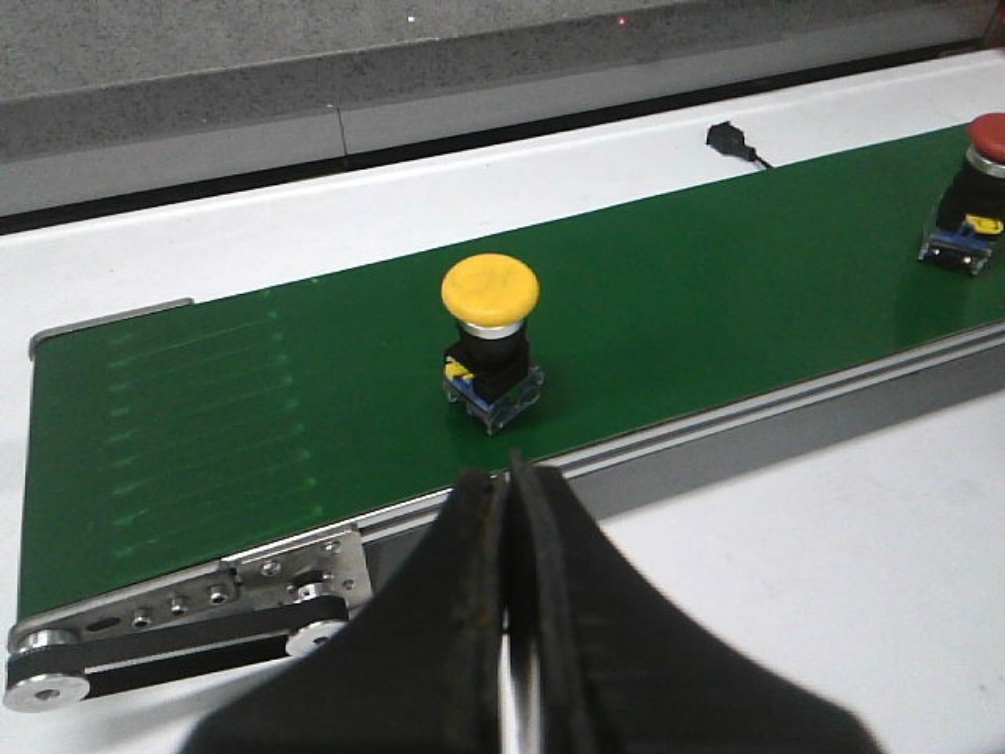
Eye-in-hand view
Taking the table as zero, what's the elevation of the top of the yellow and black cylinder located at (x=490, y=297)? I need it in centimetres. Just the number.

14.9

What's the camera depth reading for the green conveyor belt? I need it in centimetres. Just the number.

34.2

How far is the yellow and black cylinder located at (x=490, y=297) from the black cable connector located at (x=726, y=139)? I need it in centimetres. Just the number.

37.7

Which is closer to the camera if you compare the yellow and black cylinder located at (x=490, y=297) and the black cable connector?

yellow and black cylinder

